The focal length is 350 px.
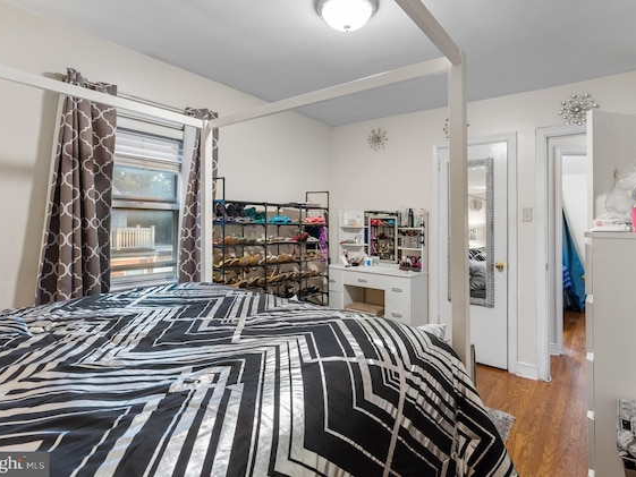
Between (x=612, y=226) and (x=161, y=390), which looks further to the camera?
(x=612, y=226)

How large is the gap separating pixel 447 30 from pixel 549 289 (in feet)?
8.02

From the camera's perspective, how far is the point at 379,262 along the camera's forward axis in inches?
153

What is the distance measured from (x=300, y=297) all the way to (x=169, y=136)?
6.24 ft

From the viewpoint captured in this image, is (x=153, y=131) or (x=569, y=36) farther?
(x=153, y=131)

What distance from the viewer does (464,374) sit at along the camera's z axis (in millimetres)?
1103

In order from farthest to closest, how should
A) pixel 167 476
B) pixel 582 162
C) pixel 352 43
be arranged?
1. pixel 582 162
2. pixel 352 43
3. pixel 167 476

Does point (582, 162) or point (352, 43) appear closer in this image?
point (352, 43)

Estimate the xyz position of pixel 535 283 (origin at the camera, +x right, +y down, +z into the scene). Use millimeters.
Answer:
(1875, 390, 2943)

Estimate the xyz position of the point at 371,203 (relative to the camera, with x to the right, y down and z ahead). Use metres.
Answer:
(0.61, -0.40, 3.96)

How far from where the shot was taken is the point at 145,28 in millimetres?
2172

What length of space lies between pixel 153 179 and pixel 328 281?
201 cm

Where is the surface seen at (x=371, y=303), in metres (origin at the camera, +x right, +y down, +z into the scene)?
(0.61, 0.73, 3.96)

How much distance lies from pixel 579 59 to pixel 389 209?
2017 mm

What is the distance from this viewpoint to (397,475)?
0.82 metres

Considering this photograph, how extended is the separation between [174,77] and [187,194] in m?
0.88

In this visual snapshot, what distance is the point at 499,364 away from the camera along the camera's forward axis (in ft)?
10.3

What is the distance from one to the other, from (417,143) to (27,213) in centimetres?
318

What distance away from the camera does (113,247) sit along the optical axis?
8.30 feet

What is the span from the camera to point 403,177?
371 cm

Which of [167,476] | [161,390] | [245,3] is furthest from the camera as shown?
[245,3]

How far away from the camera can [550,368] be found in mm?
3077

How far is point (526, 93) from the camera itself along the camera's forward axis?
116 inches
